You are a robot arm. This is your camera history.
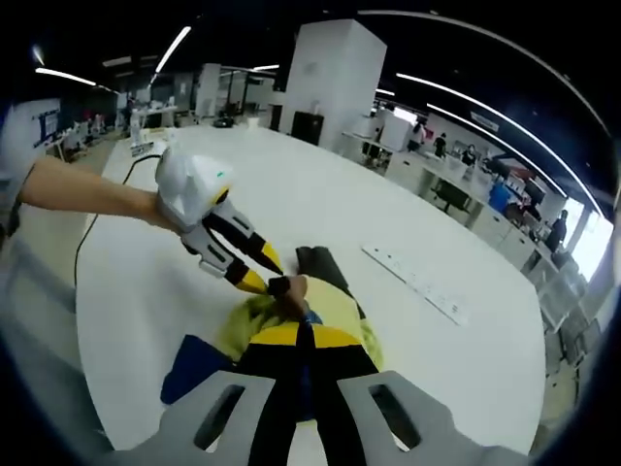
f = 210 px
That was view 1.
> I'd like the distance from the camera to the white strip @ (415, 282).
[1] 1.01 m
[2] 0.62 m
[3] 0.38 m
3
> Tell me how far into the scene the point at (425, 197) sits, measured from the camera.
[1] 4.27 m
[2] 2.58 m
2
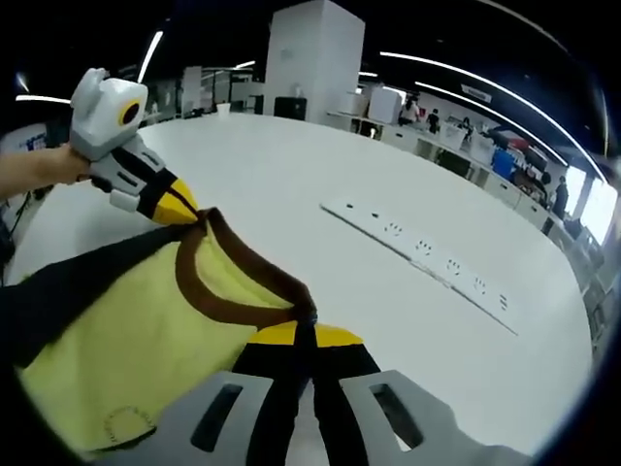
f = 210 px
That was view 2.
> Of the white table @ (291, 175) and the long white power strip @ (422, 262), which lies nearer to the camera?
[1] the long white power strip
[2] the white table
1
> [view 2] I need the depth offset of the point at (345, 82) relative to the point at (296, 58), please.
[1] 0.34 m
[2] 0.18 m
1
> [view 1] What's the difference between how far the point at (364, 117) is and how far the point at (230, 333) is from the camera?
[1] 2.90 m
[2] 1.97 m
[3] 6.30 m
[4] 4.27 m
2
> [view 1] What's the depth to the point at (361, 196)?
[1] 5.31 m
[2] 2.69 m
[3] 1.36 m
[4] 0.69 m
4
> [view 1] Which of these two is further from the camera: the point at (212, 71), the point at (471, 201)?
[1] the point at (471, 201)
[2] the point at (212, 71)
2
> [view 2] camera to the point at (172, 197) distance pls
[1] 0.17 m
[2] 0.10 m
1
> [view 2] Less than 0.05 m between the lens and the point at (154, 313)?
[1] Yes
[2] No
2
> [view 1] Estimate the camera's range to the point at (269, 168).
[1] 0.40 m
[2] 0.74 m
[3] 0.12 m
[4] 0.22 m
2
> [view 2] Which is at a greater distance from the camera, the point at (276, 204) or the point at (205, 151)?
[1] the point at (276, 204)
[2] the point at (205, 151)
2
